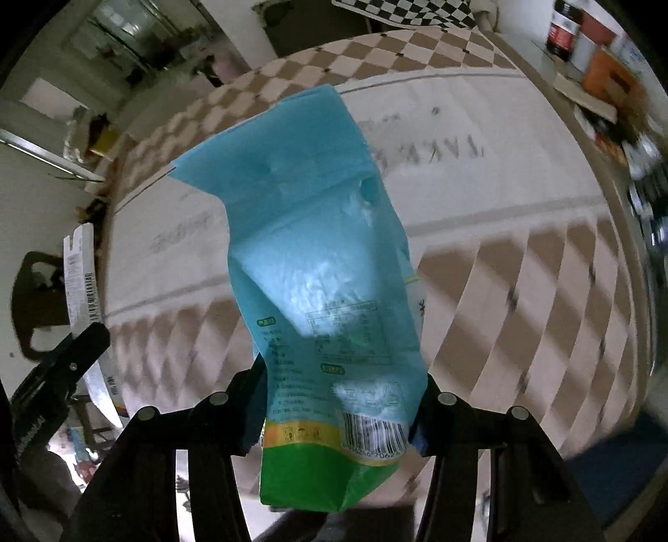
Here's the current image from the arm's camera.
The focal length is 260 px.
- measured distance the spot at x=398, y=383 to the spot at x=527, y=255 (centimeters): 21.2
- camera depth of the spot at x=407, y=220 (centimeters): 23.4
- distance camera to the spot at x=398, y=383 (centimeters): 8.2
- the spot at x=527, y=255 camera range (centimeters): 19.7
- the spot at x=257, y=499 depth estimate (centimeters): 23.1
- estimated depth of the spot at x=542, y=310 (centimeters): 18.5
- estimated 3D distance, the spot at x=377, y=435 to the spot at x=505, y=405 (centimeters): 18.6
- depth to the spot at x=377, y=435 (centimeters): 8.1
